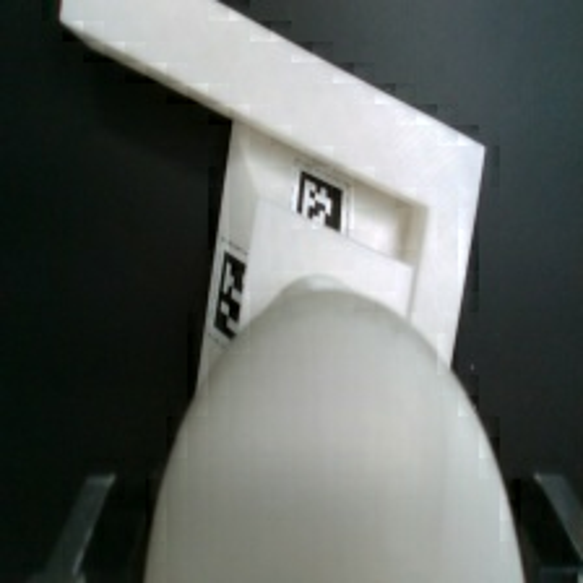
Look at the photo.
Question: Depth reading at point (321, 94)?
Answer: 16.6 cm

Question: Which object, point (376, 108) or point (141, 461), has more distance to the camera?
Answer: Point (141, 461)

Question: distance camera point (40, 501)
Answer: 19.7 cm

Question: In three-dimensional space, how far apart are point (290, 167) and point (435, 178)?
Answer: 6.2 cm

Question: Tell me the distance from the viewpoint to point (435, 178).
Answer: 17.3 cm

